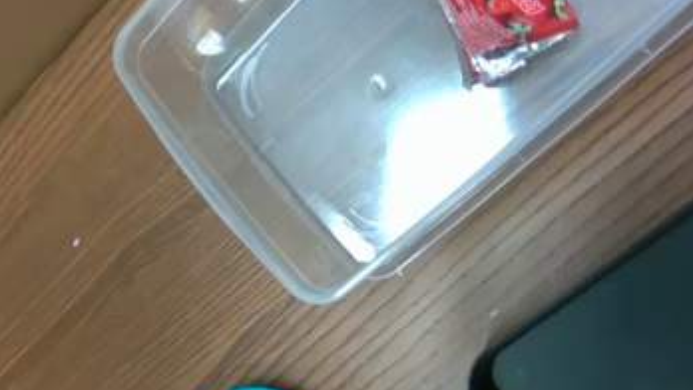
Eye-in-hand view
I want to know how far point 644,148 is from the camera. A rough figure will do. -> The camera is separated from point 644,148 by 15 in.
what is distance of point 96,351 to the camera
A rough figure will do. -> The photo places point 96,351 at a depth of 18 in.
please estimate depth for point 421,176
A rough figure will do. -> From where the picture was taken, point 421,176 is about 16 in away.
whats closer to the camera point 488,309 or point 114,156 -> In the depth comparison of point 488,309 and point 114,156, the closer one is point 488,309.
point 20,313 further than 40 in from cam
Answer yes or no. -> No
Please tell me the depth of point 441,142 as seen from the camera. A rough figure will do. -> Point 441,142 has a depth from the camera of 16 in.
